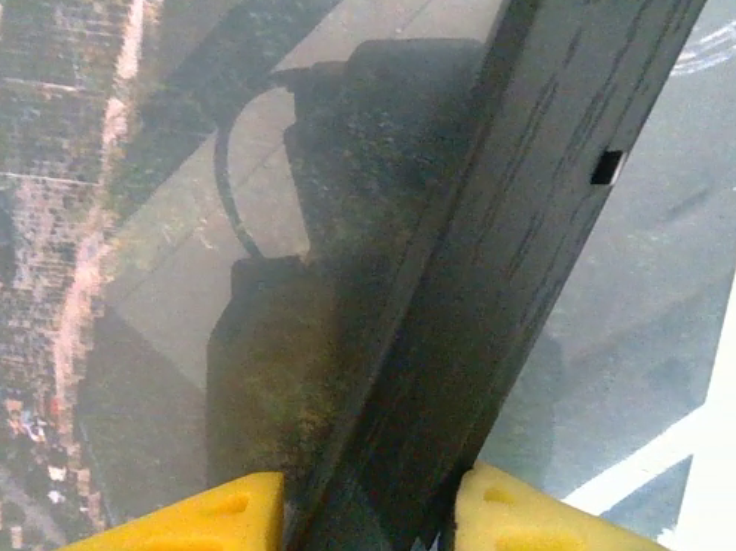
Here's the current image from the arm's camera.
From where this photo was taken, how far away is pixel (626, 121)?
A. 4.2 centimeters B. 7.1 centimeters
B. 7.1 centimeters
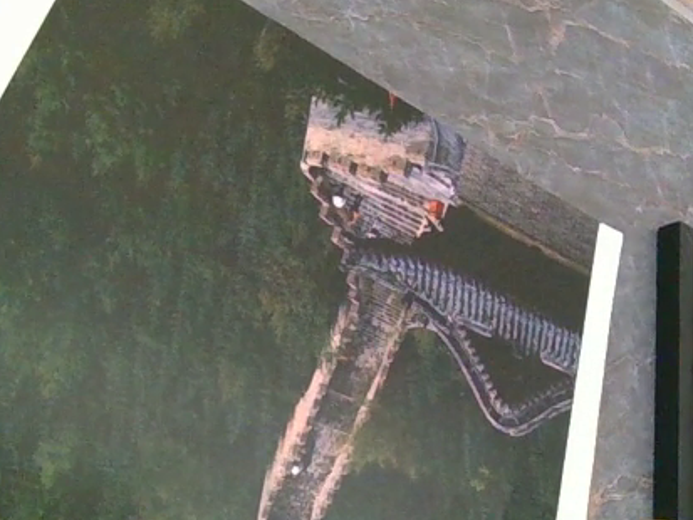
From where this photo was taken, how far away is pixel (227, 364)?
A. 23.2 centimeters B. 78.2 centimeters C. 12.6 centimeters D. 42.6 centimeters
A. 23.2 centimeters
